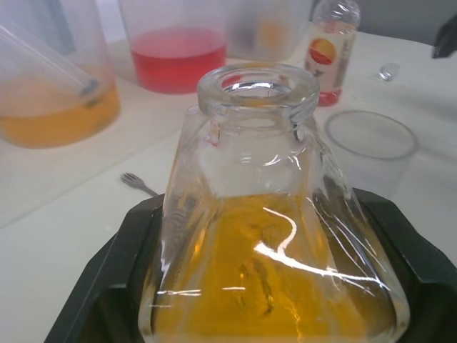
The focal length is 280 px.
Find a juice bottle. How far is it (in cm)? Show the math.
Location: (337, 17)
Edges: (309, 45), (350, 56)
Size in pixels = √((350 - 309)² + (56 - 45)²) = 42 px
Real size ≈ 5.8 cm
Depth = focal length · real size / size in pixels = 280 · 5.8 / 42 = 38.7 cm
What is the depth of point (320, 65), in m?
0.396
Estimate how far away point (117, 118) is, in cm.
43.3
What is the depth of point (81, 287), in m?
0.057
